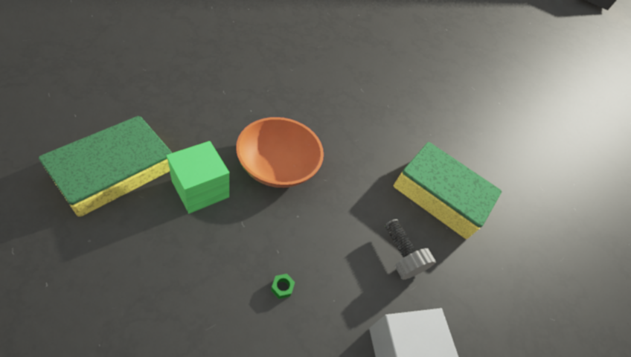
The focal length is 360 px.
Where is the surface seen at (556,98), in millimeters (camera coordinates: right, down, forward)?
(422, -140, 638)

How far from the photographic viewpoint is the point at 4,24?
1.599 feet

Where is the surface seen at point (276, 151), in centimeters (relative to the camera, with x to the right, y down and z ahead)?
(-4.8, -3.3, 44.4)

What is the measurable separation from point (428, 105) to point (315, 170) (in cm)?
25.5

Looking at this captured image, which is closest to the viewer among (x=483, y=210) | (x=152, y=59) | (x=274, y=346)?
(x=274, y=346)

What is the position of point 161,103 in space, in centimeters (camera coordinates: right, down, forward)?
(-19.4, -9.5, 45.9)

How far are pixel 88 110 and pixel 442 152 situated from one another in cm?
42.9

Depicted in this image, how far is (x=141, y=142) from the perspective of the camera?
38.5 centimetres

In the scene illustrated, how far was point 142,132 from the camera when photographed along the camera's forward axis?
0.392m

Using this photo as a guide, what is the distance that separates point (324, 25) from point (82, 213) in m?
0.476

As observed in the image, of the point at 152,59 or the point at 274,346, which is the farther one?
the point at 152,59

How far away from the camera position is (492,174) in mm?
497

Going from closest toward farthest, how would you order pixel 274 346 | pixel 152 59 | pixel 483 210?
1. pixel 274 346
2. pixel 483 210
3. pixel 152 59

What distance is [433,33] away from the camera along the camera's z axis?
2.256 feet

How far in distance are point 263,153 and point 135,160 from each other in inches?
5.48

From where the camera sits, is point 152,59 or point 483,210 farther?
point 152,59

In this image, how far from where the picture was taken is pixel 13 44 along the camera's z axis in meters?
0.469

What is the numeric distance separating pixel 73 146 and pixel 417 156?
0.375 meters

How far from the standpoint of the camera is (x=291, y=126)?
446 millimetres

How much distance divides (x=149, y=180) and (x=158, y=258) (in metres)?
0.090

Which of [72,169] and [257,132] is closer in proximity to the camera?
[72,169]

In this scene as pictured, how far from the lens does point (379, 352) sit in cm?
32.1

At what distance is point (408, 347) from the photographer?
0.969ft
